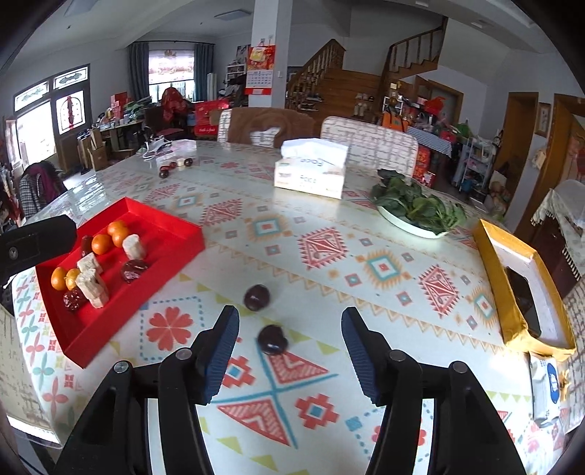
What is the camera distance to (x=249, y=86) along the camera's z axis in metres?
2.171

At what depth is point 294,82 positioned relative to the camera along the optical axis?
2650 mm

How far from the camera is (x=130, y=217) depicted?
0.350 m

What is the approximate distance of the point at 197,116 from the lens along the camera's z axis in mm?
2362

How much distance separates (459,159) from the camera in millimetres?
2764

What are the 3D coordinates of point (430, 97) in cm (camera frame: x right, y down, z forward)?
(274.9, -302.2, 293.7)

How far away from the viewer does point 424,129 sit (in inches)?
84.04

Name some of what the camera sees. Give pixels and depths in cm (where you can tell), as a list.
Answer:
- tray [172, 226]: 31.3 cm
- open gold box [512, 262]
- tissue box [310, 171]: 41.9 cm

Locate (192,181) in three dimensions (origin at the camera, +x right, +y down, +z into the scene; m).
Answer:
(-0.233, -0.170, 0.485)

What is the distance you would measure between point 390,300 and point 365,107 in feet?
11.769

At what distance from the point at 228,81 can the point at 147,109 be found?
4.538ft

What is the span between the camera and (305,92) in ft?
10.353

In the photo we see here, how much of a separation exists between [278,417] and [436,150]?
3001 mm

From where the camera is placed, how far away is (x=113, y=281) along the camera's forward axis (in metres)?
0.235

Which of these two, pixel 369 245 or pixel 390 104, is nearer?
pixel 369 245

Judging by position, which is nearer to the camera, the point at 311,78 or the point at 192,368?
the point at 192,368

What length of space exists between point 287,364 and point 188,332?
0.105 m

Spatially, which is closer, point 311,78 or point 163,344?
point 163,344
